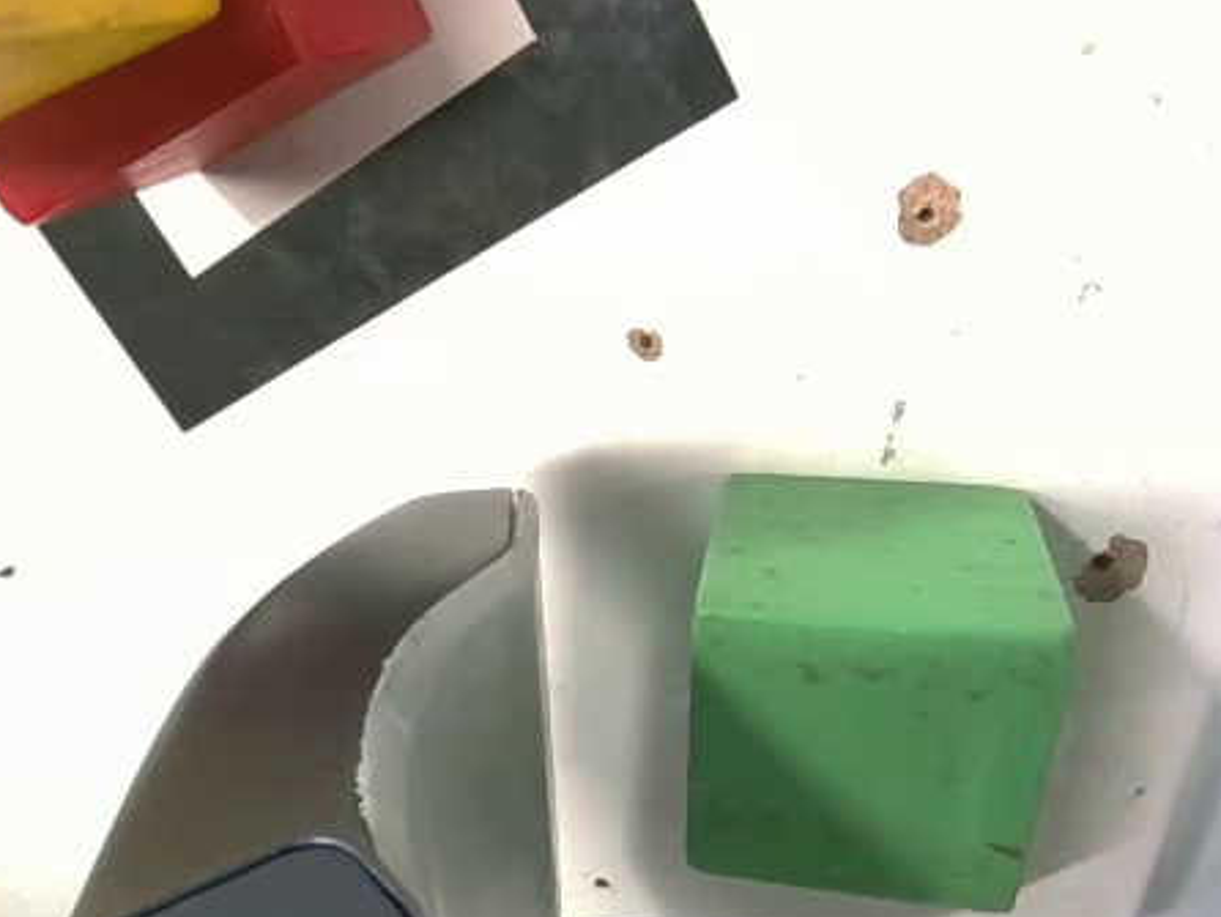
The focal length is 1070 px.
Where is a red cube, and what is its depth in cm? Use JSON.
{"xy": [310, 15], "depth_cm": 10.3}
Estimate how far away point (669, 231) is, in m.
0.14
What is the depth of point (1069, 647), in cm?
11.1
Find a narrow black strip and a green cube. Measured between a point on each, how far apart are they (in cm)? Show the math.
Narrow black strip: pixel (622, 69), depth ≈ 12.9 cm
Green cube: pixel (882, 630), depth ≈ 11.5 cm
Difference in the image plane ≈ 7.3 cm
Depth difference = 12.9 − 11.5 = 1.4 cm
Distance = √(difference in the image plane² + depth difference²) = √(7.3² + 1.4²) = 7.4 cm
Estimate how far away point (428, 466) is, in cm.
16.3
